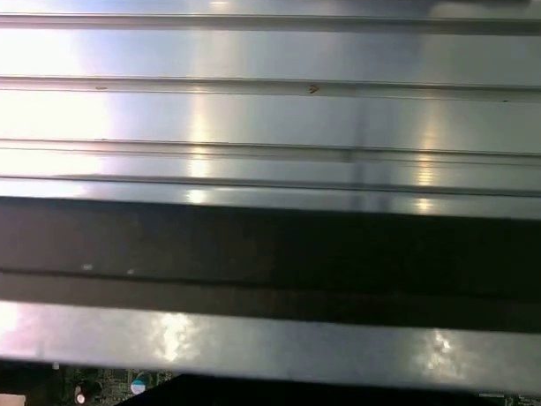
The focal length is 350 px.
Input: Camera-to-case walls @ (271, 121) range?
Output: 21.3cm
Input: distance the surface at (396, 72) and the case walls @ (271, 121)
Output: 8.1cm
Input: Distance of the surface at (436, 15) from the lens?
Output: 21.0cm
